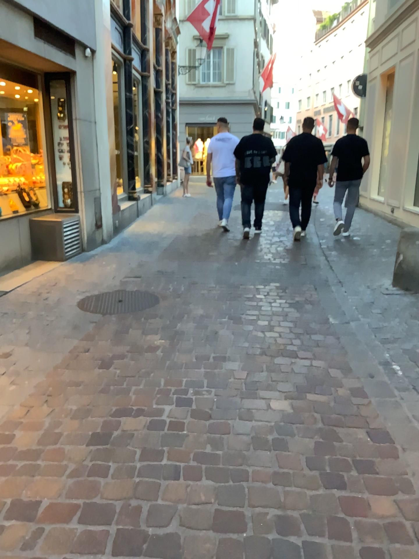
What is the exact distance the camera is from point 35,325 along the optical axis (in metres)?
3.48

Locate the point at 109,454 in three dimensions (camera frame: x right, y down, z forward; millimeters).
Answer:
(-418, 759, 1966)

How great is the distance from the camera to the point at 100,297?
4180mm

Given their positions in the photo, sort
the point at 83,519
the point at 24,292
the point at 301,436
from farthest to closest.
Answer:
the point at 24,292, the point at 301,436, the point at 83,519

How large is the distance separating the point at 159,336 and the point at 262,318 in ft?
2.72

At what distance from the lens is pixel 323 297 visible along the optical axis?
4195mm

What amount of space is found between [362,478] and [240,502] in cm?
53

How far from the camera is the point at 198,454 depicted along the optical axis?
198cm

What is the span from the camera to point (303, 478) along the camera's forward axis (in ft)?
6.06

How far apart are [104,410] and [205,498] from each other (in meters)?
0.79

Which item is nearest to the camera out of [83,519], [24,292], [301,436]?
[83,519]

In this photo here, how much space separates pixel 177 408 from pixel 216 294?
1.97 metres

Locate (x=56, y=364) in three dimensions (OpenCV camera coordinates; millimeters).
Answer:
(-926, 557, 2854)

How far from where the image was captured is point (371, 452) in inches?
80.0

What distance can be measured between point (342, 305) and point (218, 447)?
7.43ft

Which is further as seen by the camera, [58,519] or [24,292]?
[24,292]

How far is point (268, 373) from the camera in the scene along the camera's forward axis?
271 centimetres

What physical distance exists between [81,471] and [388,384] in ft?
5.61

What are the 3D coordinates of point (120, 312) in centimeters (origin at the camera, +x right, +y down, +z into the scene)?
(-71, 31, 376)

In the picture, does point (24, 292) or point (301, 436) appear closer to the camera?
point (301, 436)

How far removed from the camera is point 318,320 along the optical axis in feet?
11.7

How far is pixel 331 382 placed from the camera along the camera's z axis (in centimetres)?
264
